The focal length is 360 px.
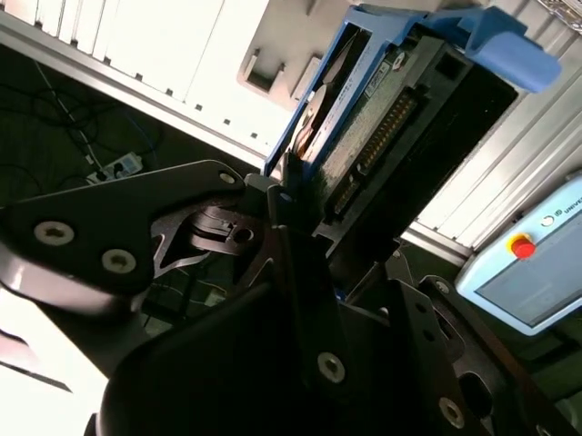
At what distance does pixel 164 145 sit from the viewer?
137.0cm

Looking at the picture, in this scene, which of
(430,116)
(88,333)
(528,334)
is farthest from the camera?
(528,334)

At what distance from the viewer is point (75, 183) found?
4.705 feet

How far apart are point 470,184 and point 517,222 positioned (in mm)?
92

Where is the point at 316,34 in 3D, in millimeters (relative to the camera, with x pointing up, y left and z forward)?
(210, -30, 411)

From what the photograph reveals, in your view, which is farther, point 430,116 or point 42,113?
point 42,113

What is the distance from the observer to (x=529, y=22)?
41.5 cm

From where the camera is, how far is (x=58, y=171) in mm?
1406

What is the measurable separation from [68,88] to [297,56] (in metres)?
1.179

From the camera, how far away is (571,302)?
0.606m

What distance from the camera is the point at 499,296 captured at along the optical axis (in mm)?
601

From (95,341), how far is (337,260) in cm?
7.5

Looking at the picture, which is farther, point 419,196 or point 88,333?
point 419,196

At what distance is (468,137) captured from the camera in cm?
9.7

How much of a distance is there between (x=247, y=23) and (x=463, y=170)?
0.352 meters

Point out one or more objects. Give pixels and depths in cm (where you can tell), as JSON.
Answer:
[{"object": "red button", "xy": [523, 248], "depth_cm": 52.6}, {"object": "disk", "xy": [382, 119]}]

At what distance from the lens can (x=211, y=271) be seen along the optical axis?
65.73 inches

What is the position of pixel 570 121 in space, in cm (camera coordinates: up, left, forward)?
(12.8, -37.8, 47.9)
